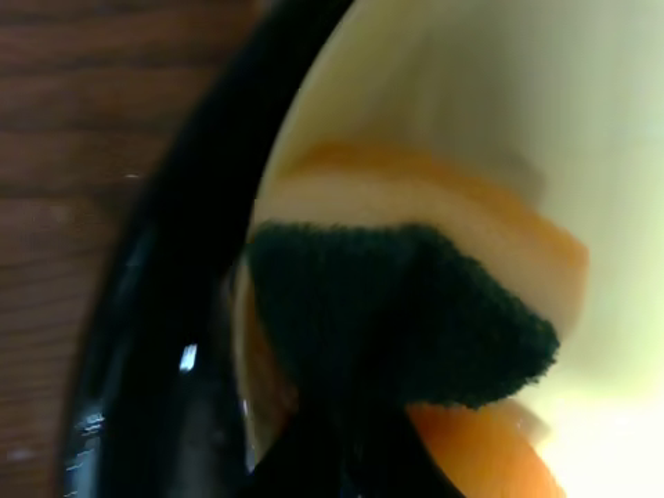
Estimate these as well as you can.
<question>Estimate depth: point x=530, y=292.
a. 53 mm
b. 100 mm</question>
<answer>b. 100 mm</answer>
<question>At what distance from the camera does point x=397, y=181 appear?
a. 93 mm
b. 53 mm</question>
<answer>a. 93 mm</answer>
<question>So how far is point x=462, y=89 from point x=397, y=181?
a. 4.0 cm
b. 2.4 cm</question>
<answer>b. 2.4 cm</answer>
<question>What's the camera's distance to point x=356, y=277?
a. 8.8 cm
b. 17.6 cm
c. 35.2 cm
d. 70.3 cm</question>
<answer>a. 8.8 cm</answer>
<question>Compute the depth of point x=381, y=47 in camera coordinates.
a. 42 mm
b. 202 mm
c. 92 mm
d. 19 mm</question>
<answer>c. 92 mm</answer>
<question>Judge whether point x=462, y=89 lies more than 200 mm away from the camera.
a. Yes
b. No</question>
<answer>b. No</answer>
